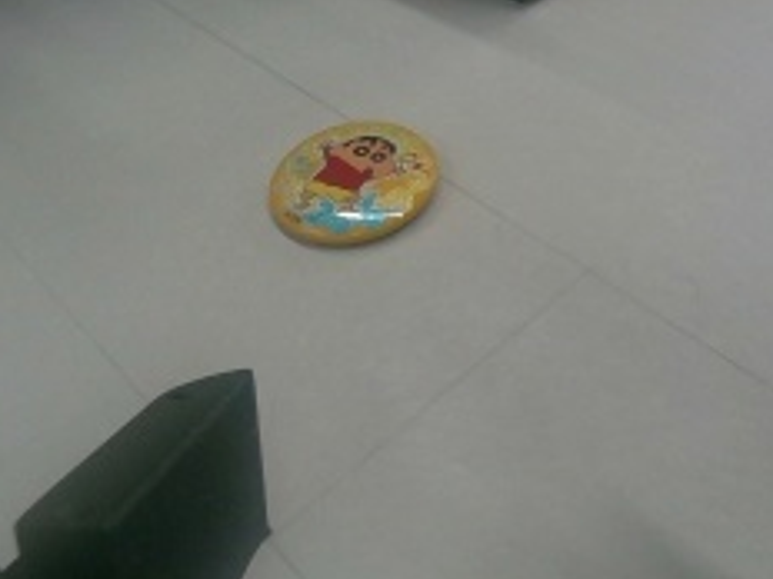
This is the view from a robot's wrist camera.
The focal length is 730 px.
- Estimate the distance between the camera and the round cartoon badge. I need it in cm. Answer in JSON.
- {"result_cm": 18.5}
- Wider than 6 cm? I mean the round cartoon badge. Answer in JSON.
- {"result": false}
